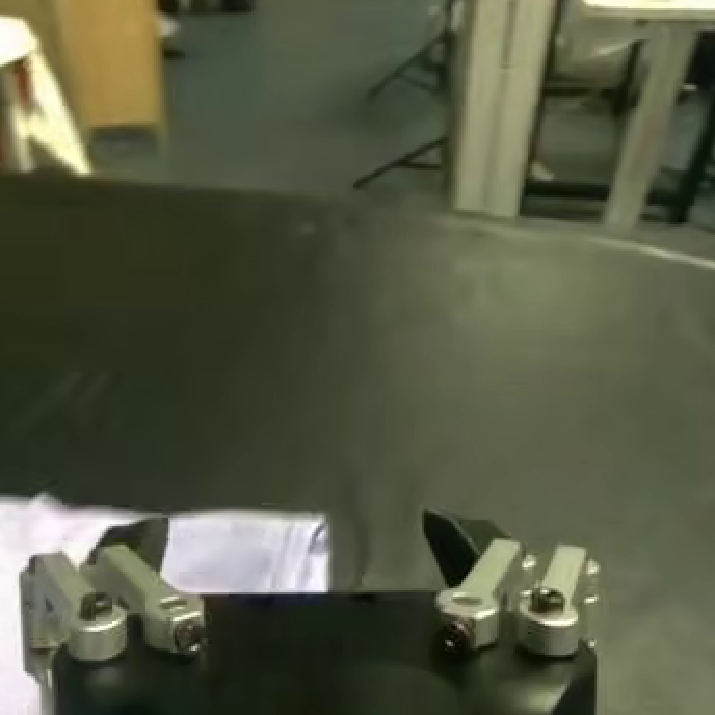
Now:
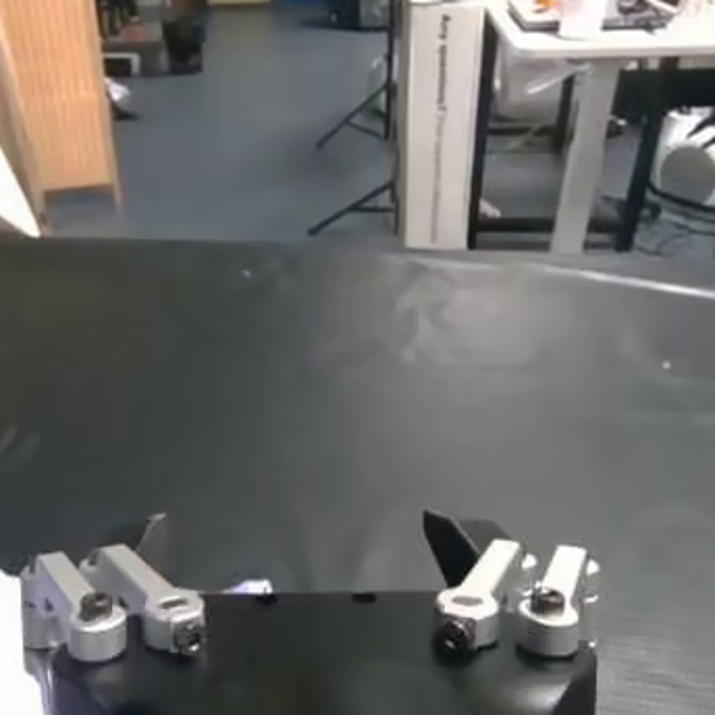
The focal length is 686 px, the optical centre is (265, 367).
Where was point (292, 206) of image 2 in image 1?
[338, 158]
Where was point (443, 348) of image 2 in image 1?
[498, 316]
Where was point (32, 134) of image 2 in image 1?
[80, 68]
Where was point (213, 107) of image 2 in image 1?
[263, 49]
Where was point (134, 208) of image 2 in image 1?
[180, 150]
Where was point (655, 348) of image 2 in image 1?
[712, 329]
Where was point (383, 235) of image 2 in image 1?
[428, 193]
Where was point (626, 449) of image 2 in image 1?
[675, 429]
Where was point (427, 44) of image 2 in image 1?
out of view
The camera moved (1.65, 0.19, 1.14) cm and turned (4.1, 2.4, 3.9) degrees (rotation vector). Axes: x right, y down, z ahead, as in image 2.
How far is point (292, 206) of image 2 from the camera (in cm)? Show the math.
Match in image 1: (338, 158)
Lens distortion: small
With the camera's turn undone = (338, 158) rotated by (-4.1, -2.4, -3.9) degrees = (296, 208)
Parallax in x = 296 - 292 = 4 px, too small to triangulate
Estimated depth ≈ 266.7 cm
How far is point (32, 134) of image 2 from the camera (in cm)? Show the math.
Match in image 1: (80, 68)
Lens distortion: small
With the camera's turn undone = (80, 68) rotated by (-4.1, -2.4, -3.9) degrees = (36, 135)
Parallax in x = 36 - 32 = 4 px, too small to triangulate
Estimated depth ≈ 254.7 cm
